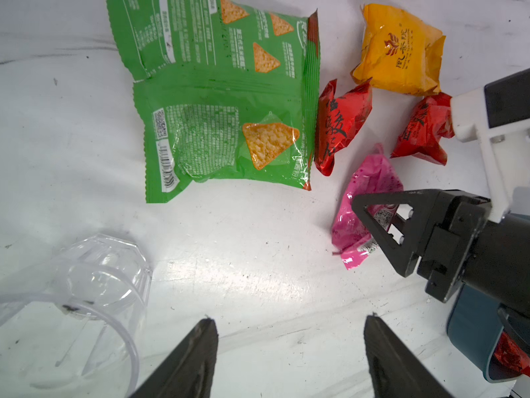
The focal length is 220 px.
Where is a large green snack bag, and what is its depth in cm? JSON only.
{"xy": [224, 103], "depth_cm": 13.8}
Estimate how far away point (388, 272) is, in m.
0.297
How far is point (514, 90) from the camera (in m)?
0.130
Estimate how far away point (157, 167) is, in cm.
14.9
